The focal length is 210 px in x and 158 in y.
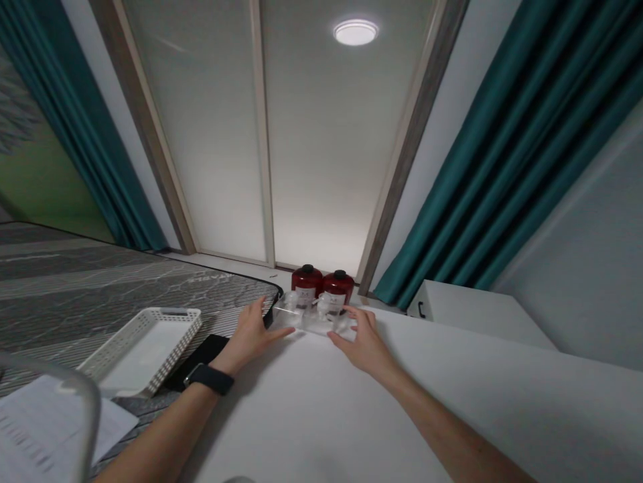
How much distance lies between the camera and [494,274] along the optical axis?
43.75 inches

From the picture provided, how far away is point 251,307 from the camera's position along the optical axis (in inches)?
16.14

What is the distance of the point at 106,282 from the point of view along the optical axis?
85.0 centimetres

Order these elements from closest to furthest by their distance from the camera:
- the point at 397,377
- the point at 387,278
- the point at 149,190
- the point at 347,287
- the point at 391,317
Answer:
the point at 397,377, the point at 347,287, the point at 391,317, the point at 387,278, the point at 149,190

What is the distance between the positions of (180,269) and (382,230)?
3.634 ft

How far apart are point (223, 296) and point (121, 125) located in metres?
1.71

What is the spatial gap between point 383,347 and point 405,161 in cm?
104.6

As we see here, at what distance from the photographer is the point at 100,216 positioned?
1.96m

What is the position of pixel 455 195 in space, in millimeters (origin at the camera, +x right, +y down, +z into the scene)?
(569, -258, 919)

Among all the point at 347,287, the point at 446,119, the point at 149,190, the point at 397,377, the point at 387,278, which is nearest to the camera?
the point at 397,377

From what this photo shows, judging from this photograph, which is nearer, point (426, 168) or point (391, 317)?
point (391, 317)

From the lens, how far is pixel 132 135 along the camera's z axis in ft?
4.62

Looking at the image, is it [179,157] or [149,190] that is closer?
[179,157]

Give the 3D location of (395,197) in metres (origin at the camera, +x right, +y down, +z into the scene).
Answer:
(0.390, -0.308, 1.135)

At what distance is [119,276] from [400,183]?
56.44 inches

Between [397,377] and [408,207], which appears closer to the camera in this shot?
[397,377]

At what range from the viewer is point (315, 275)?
48.8cm

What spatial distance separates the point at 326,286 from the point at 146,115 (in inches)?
73.02

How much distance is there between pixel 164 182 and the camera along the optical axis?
1.63m

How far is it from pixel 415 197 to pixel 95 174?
7.362 feet

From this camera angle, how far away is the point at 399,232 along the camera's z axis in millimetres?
1182

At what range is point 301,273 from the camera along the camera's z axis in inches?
19.14

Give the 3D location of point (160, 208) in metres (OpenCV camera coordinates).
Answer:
(-1.405, -0.376, 1.798)
